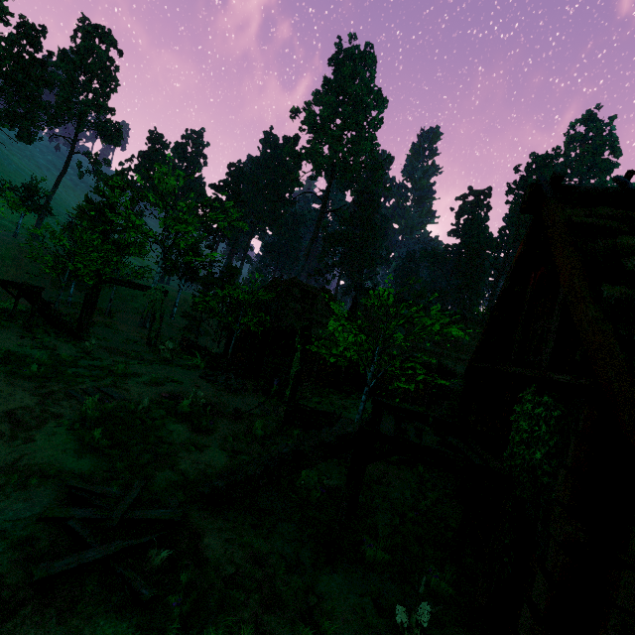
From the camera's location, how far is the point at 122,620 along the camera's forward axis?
3.49 m

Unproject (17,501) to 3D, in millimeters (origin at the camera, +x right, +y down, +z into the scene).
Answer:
(-4546, 2787, 4809)

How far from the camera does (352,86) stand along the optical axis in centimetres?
5378

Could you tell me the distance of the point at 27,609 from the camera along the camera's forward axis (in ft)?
11.1

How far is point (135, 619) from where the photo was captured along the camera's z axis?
352 cm

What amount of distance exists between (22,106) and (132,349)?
40133mm

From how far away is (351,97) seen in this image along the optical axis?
55.6 metres

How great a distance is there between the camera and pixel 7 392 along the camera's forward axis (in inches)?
307

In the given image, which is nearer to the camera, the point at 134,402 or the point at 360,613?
the point at 360,613

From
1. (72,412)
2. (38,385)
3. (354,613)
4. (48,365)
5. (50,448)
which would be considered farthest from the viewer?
(48,365)

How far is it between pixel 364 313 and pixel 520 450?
748 inches

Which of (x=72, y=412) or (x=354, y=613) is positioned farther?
(x=72, y=412)

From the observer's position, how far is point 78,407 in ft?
27.2

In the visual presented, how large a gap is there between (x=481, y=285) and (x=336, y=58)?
50.3m

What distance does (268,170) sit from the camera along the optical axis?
205 feet

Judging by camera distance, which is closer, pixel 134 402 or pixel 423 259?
pixel 134 402

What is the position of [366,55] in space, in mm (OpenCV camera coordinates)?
(8648, -46210, 55906)

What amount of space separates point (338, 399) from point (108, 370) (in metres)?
11.1

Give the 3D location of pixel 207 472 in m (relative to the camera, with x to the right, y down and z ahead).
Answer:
(-2.29, 3.24, 6.63)

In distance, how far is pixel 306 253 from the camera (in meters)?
58.7

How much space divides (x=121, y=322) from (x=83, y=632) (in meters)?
26.4

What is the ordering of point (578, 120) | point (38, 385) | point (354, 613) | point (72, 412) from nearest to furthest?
1. point (354, 613)
2. point (72, 412)
3. point (38, 385)
4. point (578, 120)

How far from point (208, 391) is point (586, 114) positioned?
82587 millimetres
